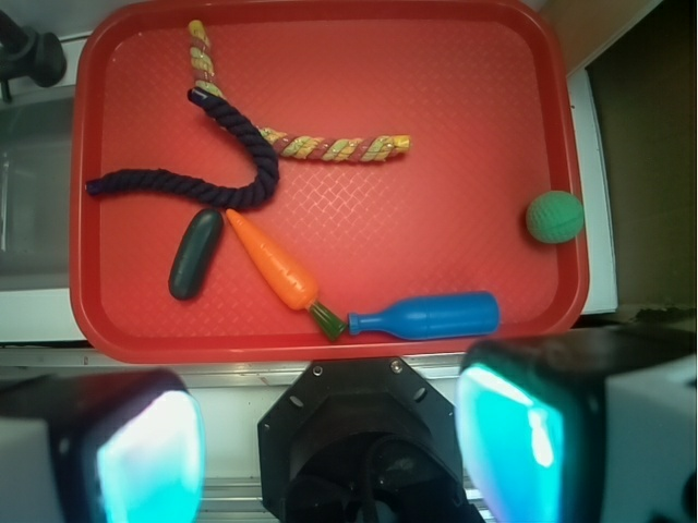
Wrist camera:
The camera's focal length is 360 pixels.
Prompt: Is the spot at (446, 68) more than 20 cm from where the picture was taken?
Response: yes

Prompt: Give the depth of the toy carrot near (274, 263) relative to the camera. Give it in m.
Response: 0.261 m

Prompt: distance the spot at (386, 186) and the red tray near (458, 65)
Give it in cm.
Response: 12.4 cm

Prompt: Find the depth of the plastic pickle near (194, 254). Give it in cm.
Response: 26.0 cm

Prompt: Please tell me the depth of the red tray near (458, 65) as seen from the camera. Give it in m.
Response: 0.296 m

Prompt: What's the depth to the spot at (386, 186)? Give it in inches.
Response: 11.3 in

